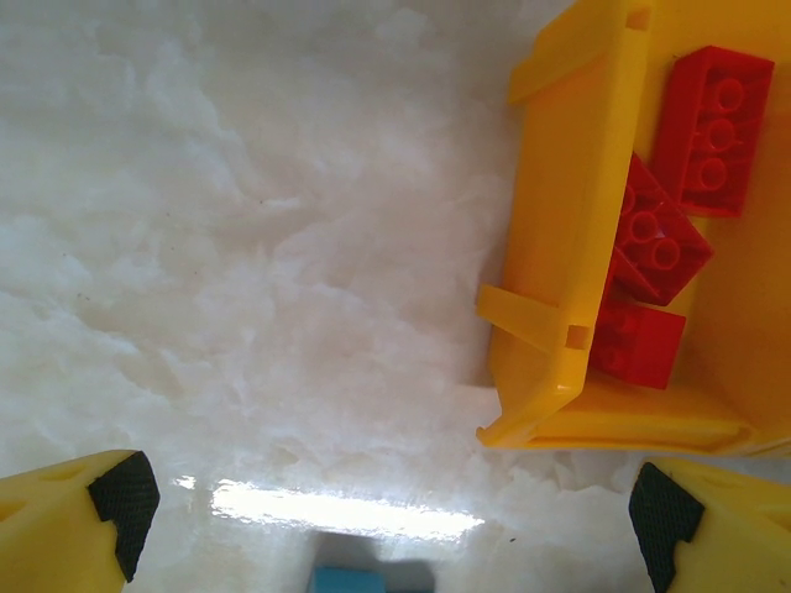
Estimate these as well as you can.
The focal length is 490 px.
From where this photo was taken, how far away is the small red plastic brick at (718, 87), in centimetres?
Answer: 19.4cm, roughly.
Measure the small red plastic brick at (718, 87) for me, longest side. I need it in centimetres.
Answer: 6.4cm, roughly.
